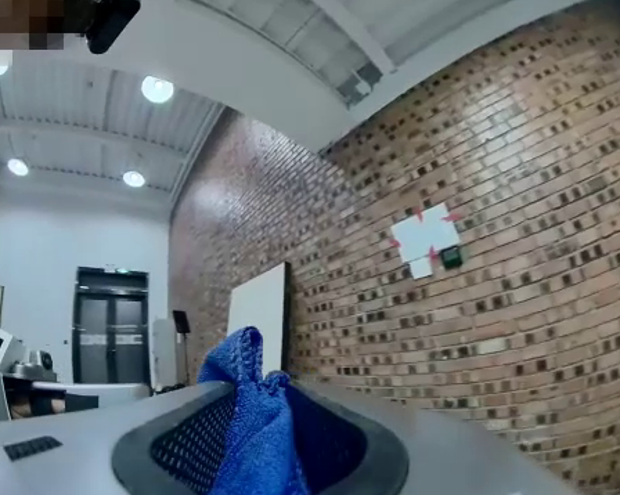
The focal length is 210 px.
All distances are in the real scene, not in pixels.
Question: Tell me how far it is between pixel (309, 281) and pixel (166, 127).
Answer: 5.19 m.

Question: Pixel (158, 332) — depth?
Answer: 3.59 m.

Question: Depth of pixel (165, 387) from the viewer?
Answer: 2.64 m.

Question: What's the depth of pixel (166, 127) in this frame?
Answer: 3.98 m.

